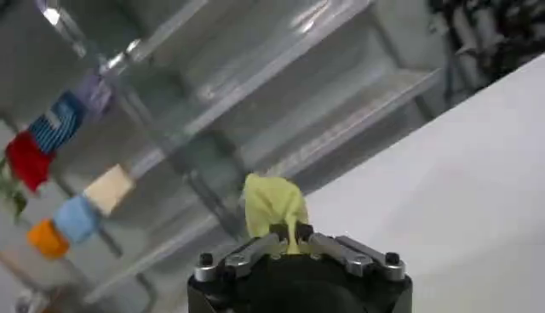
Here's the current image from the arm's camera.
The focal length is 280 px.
- sensor-to-surface at [356, 98] distance: 133.4 cm
- sensor-to-surface at [65, 273] distance: 176.3 cm
- sensor-to-surface at [426, 221] distance: 39.3 cm
